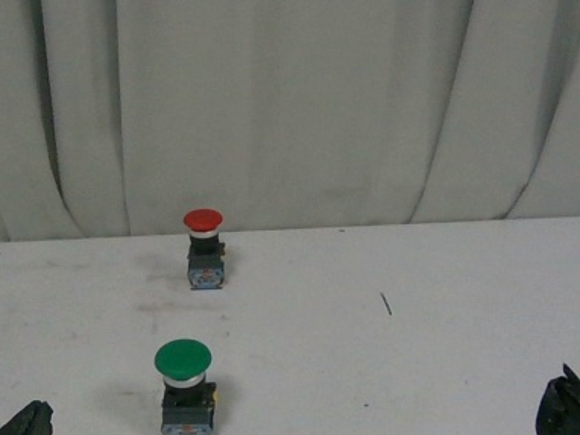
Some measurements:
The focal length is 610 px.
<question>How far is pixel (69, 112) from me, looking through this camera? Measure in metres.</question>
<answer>approx. 0.602 metres</answer>
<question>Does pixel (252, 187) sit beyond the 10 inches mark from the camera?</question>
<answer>yes</answer>
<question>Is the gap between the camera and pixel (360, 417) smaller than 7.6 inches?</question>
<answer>no</answer>
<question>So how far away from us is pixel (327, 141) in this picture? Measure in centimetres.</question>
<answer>approx. 66.6 centimetres</answer>
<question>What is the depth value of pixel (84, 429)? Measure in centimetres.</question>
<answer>approx. 42.7 centimetres</answer>
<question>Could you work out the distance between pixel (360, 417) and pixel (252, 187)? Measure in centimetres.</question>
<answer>approx. 31.0 centimetres</answer>
